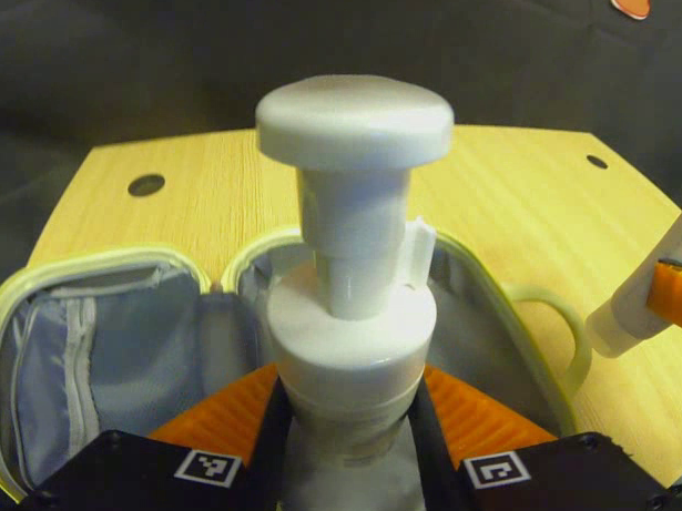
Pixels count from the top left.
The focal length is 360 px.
Has the white pump bottle at pixel (x=353, y=259) got more than 3.8 centimeters of space between it and the camera?
yes
ok so the wooden worktop at pixel (x=529, y=203) and the point at (x=418, y=261), which one is further away from the camera in this shot
Reply in plain English.
The wooden worktop at pixel (x=529, y=203) is more distant.
Which of the two, the point at (x=436, y=480) or the open suitcase at pixel (x=85, y=348), is further from the camera? Reply in plain English.
The open suitcase at pixel (x=85, y=348) is deeper.
At what distance from the camera does the point at (x=530, y=9) appear? Reply in plain English.
It's roughly 35.9 centimeters from the lens.
Looking at this photo, what's the depth of the point at (x=550, y=319)? Reply in plain English.
Approximately 32.6 centimeters.
